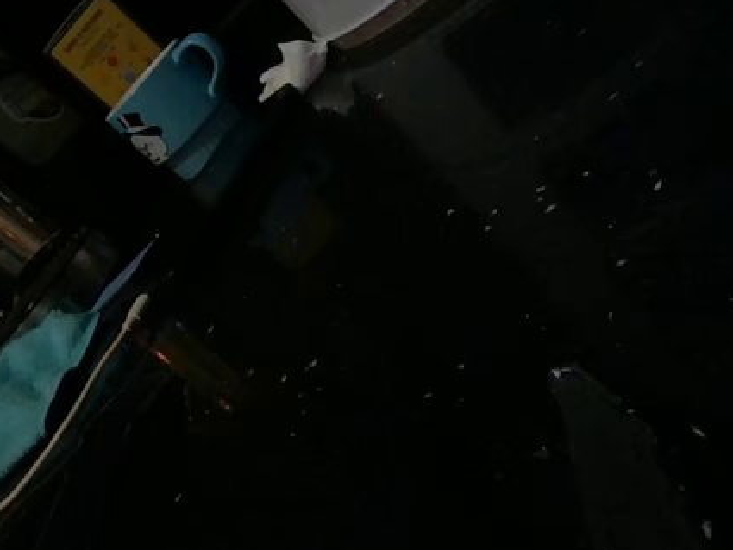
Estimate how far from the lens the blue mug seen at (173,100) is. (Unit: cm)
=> 52.7 cm
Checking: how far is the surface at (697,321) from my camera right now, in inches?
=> 5.3 in
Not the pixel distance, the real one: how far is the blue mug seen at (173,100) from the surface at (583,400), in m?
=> 0.486 m
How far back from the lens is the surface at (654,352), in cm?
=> 13.7 cm
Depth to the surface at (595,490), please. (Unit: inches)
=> 3.8 in
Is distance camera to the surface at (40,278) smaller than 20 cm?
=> nope
